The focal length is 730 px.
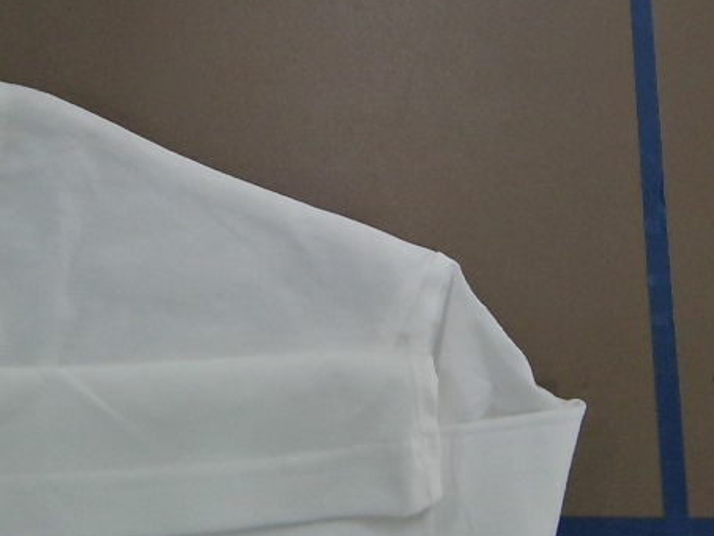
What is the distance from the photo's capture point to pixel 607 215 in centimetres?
29.8

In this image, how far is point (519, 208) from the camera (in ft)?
0.954

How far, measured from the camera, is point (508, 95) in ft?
0.983

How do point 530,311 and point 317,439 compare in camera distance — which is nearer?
point 317,439

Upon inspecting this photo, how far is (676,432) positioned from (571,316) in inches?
2.31

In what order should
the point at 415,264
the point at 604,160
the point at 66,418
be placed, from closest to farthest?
the point at 66,418, the point at 415,264, the point at 604,160

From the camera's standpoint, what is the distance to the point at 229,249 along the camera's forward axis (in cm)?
26.6

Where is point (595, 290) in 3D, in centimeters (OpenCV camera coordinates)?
(9.3, 0.9, 29.1)

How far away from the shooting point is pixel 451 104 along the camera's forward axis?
0.294 meters

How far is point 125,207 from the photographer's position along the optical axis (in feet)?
0.866

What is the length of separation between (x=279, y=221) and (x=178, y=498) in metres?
0.102

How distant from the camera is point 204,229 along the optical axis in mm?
267

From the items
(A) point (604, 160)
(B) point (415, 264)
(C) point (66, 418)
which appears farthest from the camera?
(A) point (604, 160)

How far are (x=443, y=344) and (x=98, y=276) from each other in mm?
126

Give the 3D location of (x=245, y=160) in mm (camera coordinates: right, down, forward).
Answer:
(-43, -41, 276)

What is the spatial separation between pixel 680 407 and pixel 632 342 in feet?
0.097

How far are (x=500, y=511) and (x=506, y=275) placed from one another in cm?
8.6

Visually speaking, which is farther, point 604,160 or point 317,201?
point 604,160

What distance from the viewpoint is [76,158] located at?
0.869 feet

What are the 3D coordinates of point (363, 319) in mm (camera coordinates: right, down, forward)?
(2, 18, 265)

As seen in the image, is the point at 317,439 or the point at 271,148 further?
the point at 271,148

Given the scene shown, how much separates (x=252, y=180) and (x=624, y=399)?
0.165 meters

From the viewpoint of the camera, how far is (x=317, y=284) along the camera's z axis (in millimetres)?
267
